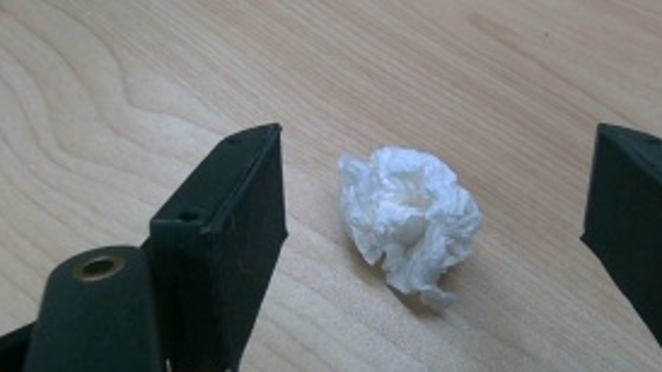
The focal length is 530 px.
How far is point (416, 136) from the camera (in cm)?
17.9
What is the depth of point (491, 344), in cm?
14.4
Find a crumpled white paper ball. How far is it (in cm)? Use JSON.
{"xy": [409, 218], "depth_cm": 13.4}
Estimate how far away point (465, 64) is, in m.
0.198
